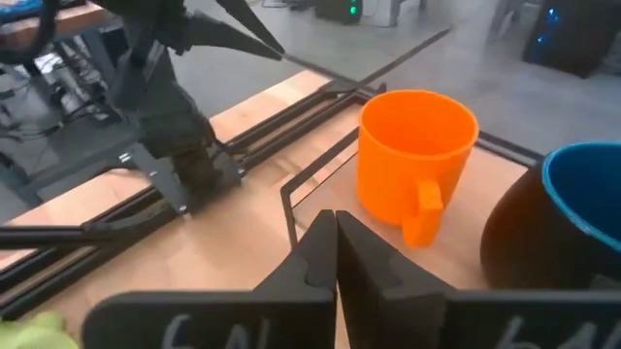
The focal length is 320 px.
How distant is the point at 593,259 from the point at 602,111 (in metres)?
2.617

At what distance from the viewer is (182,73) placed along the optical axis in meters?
2.890

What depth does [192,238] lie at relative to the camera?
46.2 cm

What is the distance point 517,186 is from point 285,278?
0.183m

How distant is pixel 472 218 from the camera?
0.280m

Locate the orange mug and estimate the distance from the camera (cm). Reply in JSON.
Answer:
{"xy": [412, 159], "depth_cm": 21.0}

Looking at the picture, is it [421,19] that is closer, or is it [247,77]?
[247,77]

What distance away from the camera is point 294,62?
2.943 metres

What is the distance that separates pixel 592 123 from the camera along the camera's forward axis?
6.390ft

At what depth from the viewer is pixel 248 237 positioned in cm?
45.8

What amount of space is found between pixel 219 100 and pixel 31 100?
129.7cm

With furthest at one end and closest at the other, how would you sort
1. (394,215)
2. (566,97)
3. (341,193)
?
(566,97) > (341,193) > (394,215)

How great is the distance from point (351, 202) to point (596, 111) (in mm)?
2559

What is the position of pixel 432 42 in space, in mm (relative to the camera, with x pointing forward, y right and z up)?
(2986, 1164, 1258)

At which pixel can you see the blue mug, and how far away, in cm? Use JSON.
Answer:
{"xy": [572, 228], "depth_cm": 14.7}

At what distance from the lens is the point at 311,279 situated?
0.061 m

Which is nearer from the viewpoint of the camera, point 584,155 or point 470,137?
point 584,155

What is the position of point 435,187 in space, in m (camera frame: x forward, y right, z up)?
(0.208, 0.083, -0.009)

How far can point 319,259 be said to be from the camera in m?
0.070
